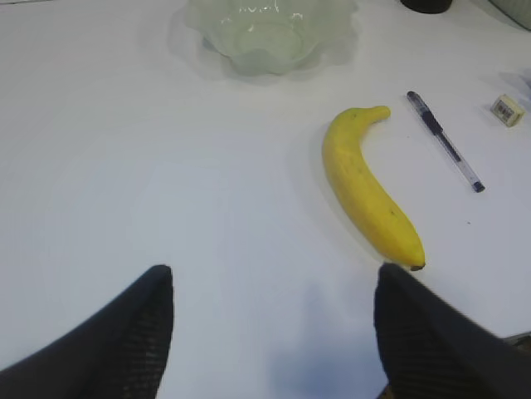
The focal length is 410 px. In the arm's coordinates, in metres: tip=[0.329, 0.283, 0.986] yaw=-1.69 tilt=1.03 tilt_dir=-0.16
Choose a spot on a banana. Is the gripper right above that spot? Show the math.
Banana: at (365, 187)
Spot straight below the gripper: below the image
Error right in the image: about 0.097 m
Error up in the image: about 0.179 m
Image right, in the arm's axes = (cos(yaw), sin(yaw)) = (cos(-1.69), sin(-1.69)) = (-0.119, -0.993)
Image up, in the arm's axes = (-sin(yaw), cos(yaw)) = (0.993, -0.119)
Move = error right * image right + error up * image up = 0.097 * (-0.119, -0.993) + 0.179 * (0.993, -0.119) = (0.166, -0.118) m
New position = tip + move = (0.329, 0.283) + (0.166, -0.118) = (0.495, 0.165) m
Distance to move = sqrt(0.166^2 + (-0.118)^2) = 0.204 m
Lined up (within 0.02 m)? 0.204 >= 0.02, so no
